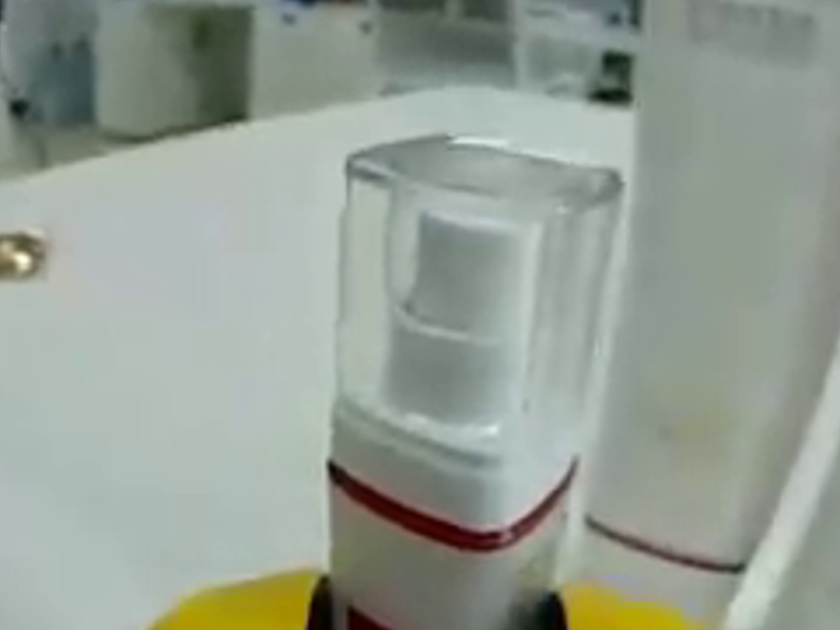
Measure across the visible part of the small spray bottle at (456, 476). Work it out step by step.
Real size ≈ 3.0 cm
Endpoints: (331, 458), (566, 492)
Size in the image = √((566 - 331)² + (492 - 458)²) = 237 px
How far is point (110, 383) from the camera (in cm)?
24.7
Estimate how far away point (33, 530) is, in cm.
17.1
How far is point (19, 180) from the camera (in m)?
0.46
